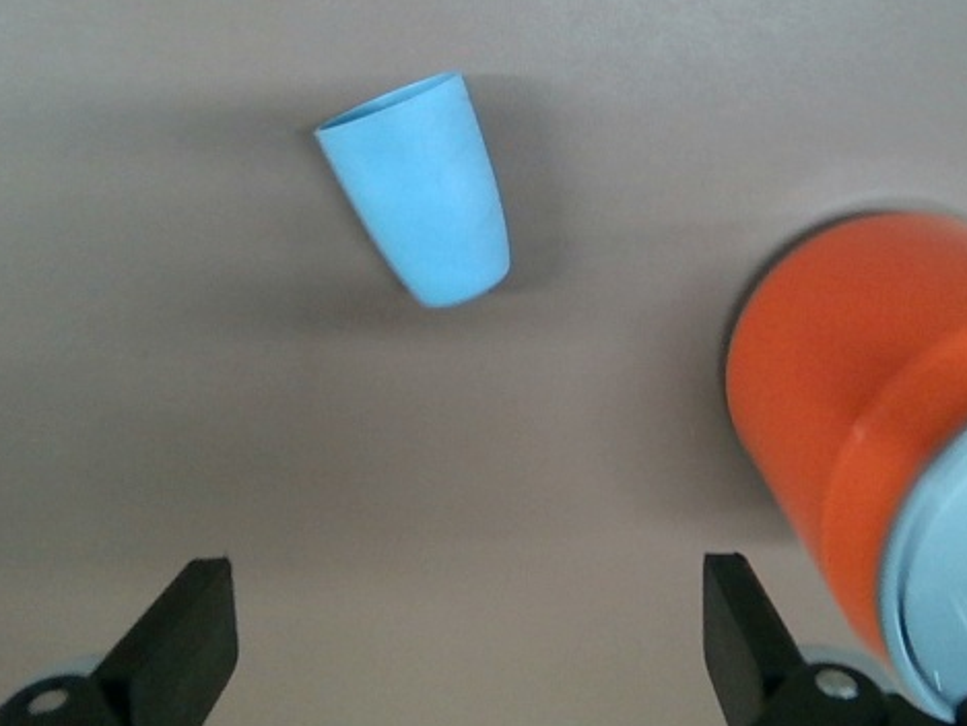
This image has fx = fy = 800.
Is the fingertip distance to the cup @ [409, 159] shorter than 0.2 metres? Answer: no
